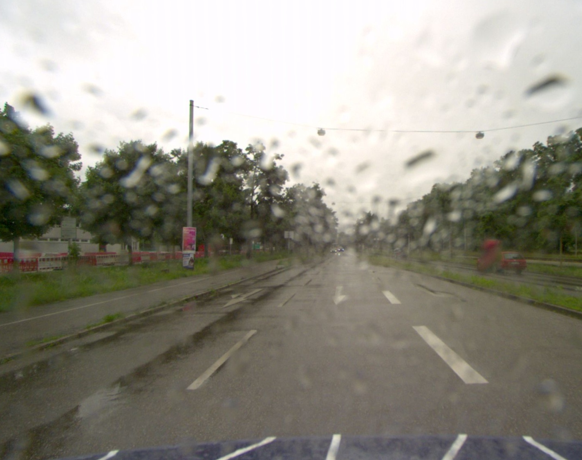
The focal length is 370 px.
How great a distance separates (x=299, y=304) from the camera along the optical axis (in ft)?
36.7

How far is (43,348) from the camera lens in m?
6.84

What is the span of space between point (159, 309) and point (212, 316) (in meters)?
1.99

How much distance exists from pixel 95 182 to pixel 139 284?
1606cm

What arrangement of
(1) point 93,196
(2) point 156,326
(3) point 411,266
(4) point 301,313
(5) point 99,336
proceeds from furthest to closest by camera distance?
(1) point 93,196
(3) point 411,266
(4) point 301,313
(2) point 156,326
(5) point 99,336

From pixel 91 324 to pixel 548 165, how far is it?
64.2m

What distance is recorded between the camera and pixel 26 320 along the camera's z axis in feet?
31.7

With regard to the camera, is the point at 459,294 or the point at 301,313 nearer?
the point at 301,313

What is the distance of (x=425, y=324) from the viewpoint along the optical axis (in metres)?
7.52

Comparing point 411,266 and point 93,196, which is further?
point 93,196

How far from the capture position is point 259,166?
133 feet

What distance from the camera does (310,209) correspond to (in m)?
55.0

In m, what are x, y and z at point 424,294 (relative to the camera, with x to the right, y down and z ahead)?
(4.64, 2.21, 12.12)

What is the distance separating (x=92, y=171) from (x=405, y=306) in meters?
28.4

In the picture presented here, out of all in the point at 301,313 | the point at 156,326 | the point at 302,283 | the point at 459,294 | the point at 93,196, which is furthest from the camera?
the point at 93,196

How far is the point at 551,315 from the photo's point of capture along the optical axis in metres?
7.57

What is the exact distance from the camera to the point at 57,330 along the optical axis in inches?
328

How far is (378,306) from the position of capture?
991 cm

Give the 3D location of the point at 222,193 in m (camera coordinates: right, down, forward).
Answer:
(-5.08, -2.84, 30.61)

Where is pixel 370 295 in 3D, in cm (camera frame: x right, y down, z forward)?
(285, 227, 1260)

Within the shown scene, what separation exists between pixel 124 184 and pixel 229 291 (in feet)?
56.7

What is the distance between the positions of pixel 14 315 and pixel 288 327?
741cm

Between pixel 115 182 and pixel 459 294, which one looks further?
pixel 115 182
